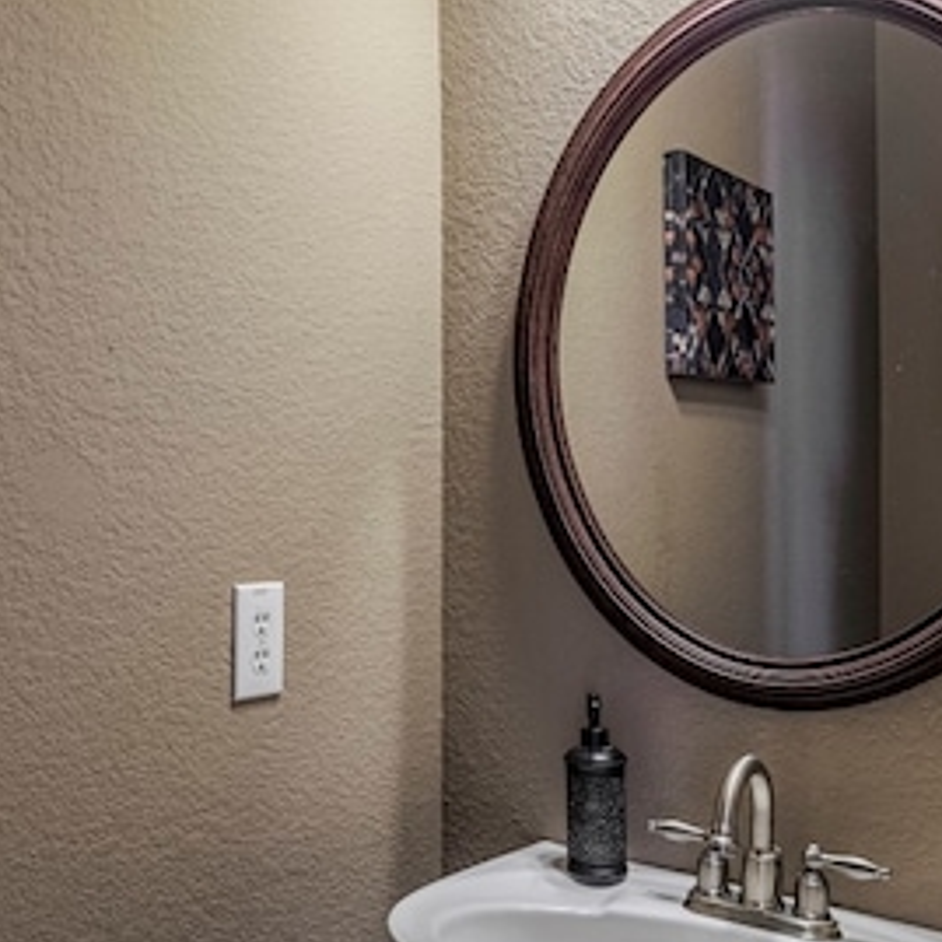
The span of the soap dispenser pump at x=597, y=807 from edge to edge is 6cm.
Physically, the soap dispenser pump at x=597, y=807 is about 22cm in length.
